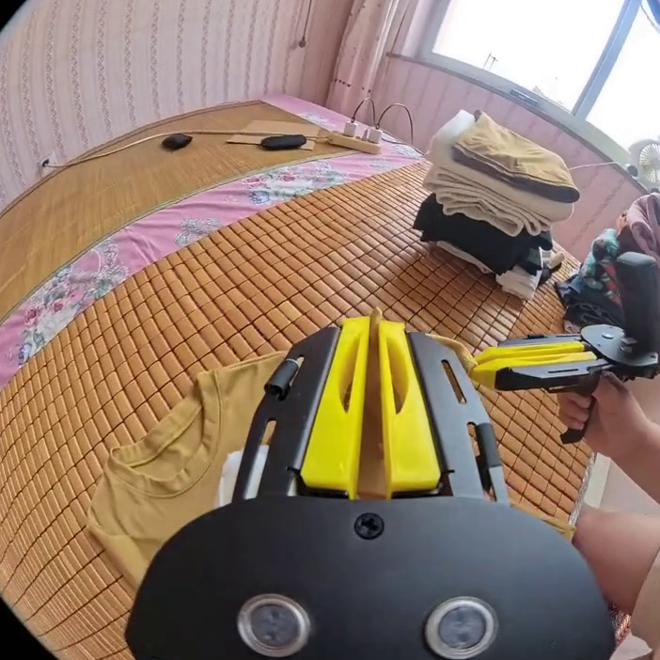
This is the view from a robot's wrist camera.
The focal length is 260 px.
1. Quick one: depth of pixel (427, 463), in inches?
Approximately 2.4 in
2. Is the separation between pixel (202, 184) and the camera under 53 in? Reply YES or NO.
YES
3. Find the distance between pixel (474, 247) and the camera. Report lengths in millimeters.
Approximately 464 mm
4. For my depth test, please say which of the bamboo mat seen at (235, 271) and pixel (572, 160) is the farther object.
Pixel (572, 160)
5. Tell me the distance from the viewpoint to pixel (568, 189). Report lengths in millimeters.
Approximately 279 mm
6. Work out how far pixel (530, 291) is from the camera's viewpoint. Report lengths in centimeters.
Approximately 45.7 cm
